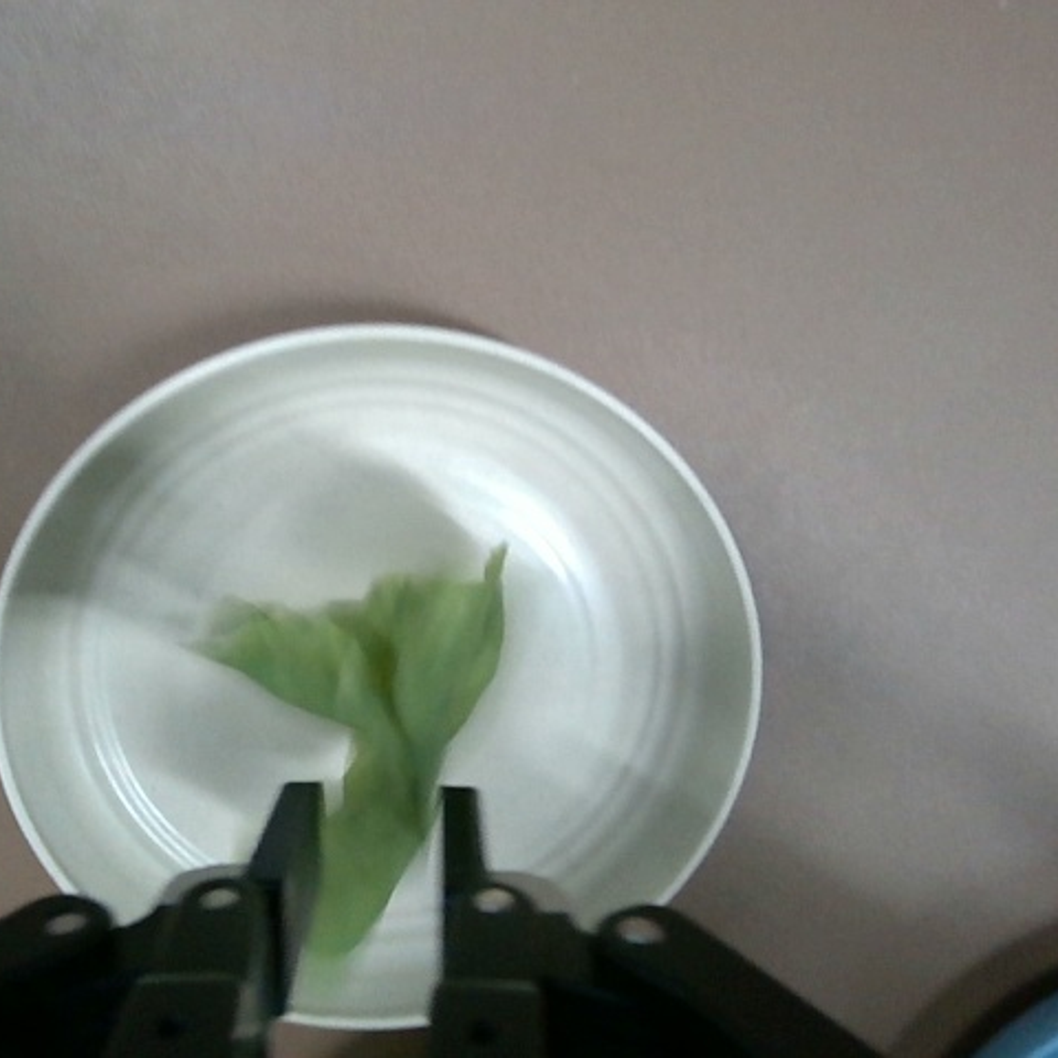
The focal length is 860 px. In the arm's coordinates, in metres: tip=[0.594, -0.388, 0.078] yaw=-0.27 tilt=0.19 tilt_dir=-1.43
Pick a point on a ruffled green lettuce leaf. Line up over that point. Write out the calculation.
Ruffled green lettuce leaf: at (380, 684)
Where the gripper would land: (375, 771)
Offset right in the picture ≈ 0.002 m
Offset up in the picture ≈ 0.017 m
Picture right, in the arm's axes = (cos(yaw), sin(yaw)) = (cos(-0.27), sin(-0.27)) = (0.964, -0.267)
Picture up, in the arm's axes = (-sin(yaw), cos(yaw)) = (0.267, 0.964)
Move = offset right × picture right + offset up × picture up = 0.002 × (0.964, -0.267) + 0.017 × (0.267, 0.964) = (0.006, 0.016) m
New position = tip + move = (0.594, -0.388) + (0.006, 0.016) = (0.600, -0.372) m
Distance to move = √(0.006² + 0.016²) = 0.017 m
Lined up before moving (within 0.02 m)? 0.017 < 0.02, so yes
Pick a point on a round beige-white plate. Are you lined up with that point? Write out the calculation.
Round beige-white plate: at (646, 554)
Where the gripper would land: (375, 771)
Offset right in the picture ≈ 0.072 m
Offset up in the picture ≈ 0.041 m
Picture right, in the arm's axes = (cos(yaw), sin(yaw)) = (cos(-0.27), sin(-0.27)) = (0.964, -0.267)
Picture up, in the arm's axes = (-sin(yaw), cos(yaw)) = (0.267, 0.964)
Move = offset right × picture right + offset up × picture up = 0.072 × (0.964, -0.267) + 0.041 × (0.267, 0.964) = (0.080, 0.020) m
New position = tip + move = (0.594, -0.388) + (0.080, 0.020) = (0.674, -0.368) m
Distance to move = √(0.080² + 0.020²) = 0.082 m
Lined up (within 0.02 m)? 0.082 ≥ 0.02, so no
